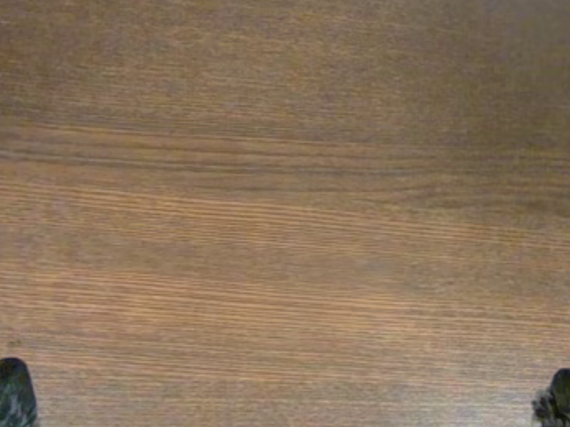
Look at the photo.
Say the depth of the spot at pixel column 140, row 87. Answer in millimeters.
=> roughly 311 millimeters
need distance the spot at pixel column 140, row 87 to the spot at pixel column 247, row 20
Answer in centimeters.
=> roughly 7.8 centimeters
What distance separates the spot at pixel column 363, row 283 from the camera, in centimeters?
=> roughly 29.8 centimeters
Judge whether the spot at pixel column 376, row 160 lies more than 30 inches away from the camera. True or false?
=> false
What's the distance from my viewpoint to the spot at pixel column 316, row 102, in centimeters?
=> roughly 31.9 centimeters
